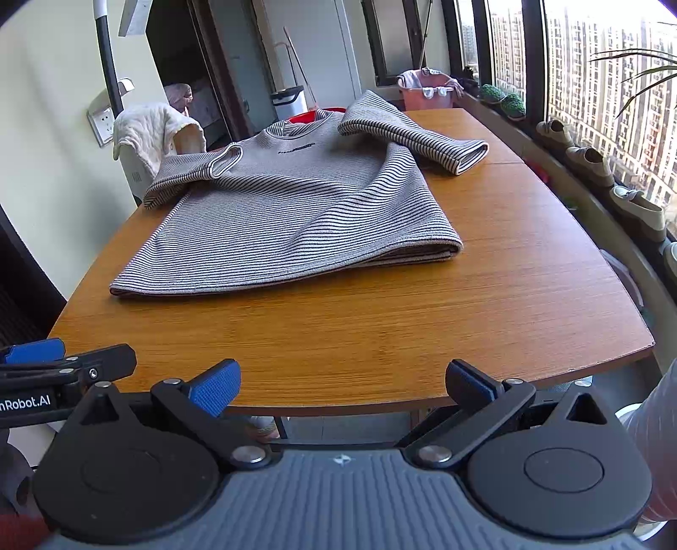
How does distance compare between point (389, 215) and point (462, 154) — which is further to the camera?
point (462, 154)

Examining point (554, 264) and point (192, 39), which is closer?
point (554, 264)

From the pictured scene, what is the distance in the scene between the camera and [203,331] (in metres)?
0.214

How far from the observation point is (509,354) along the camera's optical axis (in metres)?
0.158

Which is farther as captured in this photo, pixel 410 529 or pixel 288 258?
pixel 288 258

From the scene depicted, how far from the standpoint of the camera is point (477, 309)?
0.186 meters

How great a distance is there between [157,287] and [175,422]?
22.0 centimetres

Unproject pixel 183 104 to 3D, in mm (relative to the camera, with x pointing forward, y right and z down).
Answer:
(1768, -1129, -1300)

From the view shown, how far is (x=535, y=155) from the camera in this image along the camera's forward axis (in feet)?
3.433

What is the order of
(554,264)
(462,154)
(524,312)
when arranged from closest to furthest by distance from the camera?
(524,312) → (554,264) → (462,154)

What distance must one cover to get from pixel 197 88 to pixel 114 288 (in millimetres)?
2347

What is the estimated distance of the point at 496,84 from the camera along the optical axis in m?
1.469

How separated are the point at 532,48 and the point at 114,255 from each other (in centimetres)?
157.4

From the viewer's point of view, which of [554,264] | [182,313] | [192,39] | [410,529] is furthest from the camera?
[192,39]

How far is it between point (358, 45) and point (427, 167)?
2.443 meters

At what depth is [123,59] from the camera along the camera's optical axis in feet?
1.985

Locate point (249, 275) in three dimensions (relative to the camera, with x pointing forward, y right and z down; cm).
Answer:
(23.2, -7.0, -0.9)

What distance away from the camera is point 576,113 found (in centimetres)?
81.5

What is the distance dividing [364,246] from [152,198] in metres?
0.353

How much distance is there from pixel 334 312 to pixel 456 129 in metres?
0.377

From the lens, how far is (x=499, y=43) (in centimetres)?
122.2

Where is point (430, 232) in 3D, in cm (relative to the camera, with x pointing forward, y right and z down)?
(21.2, 6.2, -3.8)

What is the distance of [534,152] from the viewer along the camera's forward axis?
1053mm
